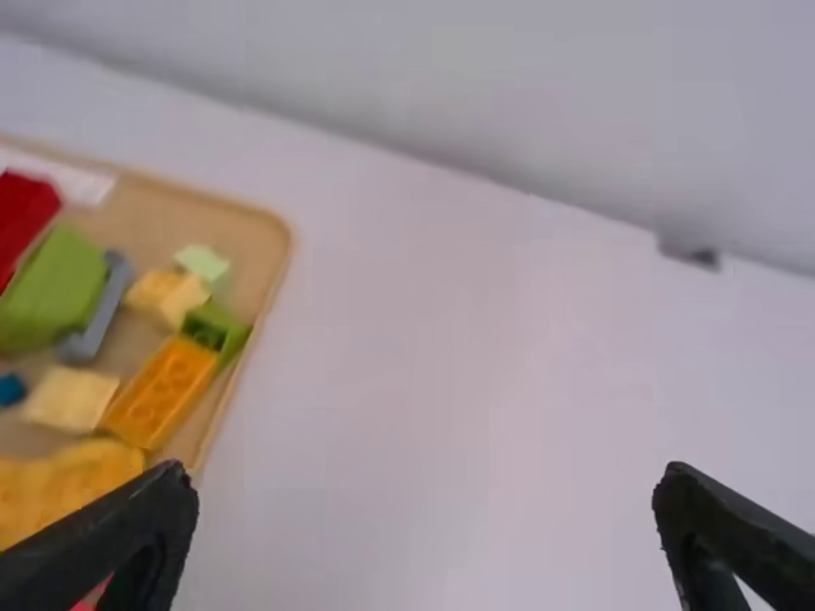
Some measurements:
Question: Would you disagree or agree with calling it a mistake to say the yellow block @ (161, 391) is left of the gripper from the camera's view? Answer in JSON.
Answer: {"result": "disagree"}

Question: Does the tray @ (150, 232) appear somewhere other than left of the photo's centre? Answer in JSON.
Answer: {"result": "no"}

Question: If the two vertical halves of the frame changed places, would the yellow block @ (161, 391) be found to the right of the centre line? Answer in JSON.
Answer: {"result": "yes"}

